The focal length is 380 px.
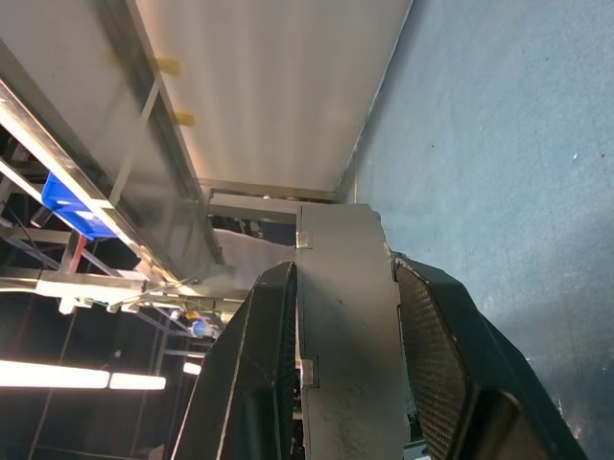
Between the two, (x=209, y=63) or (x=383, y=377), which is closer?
(x=383, y=377)

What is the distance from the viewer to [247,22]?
1.872 ft

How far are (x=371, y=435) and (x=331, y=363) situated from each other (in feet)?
0.060

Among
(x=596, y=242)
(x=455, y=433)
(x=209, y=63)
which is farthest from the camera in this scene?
(x=209, y=63)

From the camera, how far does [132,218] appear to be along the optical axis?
0.654m

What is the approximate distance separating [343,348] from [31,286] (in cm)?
101.3

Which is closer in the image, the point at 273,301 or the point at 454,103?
the point at 273,301

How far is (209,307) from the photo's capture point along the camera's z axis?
1.038 meters

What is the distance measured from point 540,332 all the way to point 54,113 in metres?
0.478

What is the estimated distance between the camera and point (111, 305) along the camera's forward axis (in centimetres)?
90.7

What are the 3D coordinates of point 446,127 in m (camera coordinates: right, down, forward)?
(0.130, -0.093, 0.342)

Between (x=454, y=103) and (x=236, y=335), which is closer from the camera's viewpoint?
(x=236, y=335)

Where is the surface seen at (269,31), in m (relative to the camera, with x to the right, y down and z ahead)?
(-0.053, -0.308, 0.580)

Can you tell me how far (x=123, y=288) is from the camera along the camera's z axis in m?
0.900

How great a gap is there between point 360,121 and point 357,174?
0.105m

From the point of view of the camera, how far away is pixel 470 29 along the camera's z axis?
0.312 meters

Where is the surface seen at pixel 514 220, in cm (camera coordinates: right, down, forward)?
(12.5, -0.5, 22.2)

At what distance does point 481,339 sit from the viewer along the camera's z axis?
0.064m

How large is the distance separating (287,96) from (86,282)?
0.630m

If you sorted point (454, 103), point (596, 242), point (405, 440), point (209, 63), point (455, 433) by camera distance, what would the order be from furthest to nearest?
point (209, 63) > point (454, 103) > point (596, 242) > point (405, 440) > point (455, 433)

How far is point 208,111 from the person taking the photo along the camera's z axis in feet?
2.507

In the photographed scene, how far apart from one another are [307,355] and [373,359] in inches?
0.60

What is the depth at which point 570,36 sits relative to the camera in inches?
7.63
